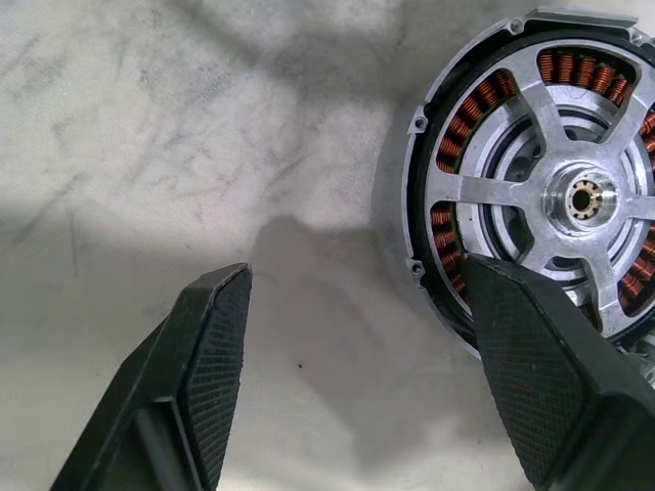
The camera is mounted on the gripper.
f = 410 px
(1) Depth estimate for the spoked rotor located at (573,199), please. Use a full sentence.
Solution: The distance from the camera to the spoked rotor located at (573,199) is 10.9 centimeters.
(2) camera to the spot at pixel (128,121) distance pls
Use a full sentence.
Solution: From the viewpoint of this photo, the spot at pixel (128,121) is 11.7 centimeters away.
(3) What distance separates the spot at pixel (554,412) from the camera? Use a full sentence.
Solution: The spot at pixel (554,412) lies at roughly 6.4 centimeters from the camera.
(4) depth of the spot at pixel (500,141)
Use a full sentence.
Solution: From where the picture was taken, the spot at pixel (500,141) is about 11.4 centimeters away.
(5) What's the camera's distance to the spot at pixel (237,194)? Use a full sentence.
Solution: The camera sees the spot at pixel (237,194) at a depth of 12.3 centimeters.
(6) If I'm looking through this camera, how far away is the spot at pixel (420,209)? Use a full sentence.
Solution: From where the picture was taken, the spot at pixel (420,209) is about 11.1 centimeters away.
